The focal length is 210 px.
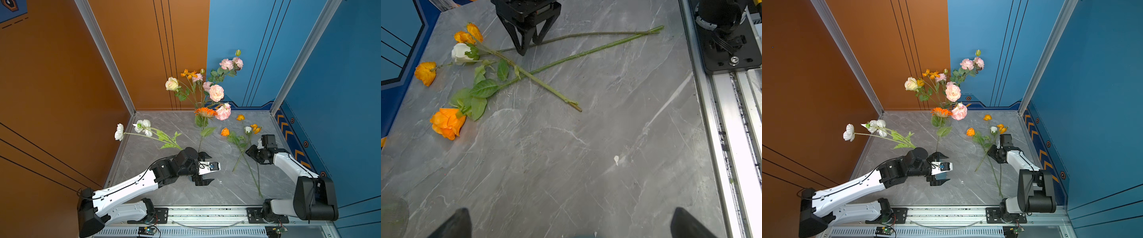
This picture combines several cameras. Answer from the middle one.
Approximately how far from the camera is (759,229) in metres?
0.24

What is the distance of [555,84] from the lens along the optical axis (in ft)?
1.33

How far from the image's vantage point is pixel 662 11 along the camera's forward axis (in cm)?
37.5

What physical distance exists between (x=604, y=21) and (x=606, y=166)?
0.27 m

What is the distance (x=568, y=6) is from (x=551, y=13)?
0.18m

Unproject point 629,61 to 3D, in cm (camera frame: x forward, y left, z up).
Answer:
(36.3, -10.4, 9.7)

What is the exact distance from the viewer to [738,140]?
0.894 feet

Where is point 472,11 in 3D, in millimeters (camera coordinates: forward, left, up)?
(612, 303, 311)

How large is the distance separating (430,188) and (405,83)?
0.37 meters

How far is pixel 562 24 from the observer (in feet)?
1.49

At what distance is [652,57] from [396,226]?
1.805 feet

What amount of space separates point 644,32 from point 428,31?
2.318 feet

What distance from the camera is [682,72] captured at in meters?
0.32

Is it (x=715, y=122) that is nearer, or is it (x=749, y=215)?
(x=749, y=215)

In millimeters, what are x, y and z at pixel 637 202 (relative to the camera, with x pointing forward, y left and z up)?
(288, -90, -104)

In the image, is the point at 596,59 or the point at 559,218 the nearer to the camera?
the point at 559,218

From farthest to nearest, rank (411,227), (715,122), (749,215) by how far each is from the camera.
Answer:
(411,227), (715,122), (749,215)

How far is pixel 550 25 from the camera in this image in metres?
0.34

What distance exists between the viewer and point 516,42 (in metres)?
0.35

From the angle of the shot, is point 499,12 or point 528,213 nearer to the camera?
point 499,12

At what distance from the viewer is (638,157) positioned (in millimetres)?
305

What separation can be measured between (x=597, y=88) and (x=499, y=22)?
0.36 meters

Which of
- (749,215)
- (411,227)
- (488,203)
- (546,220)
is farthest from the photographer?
(411,227)
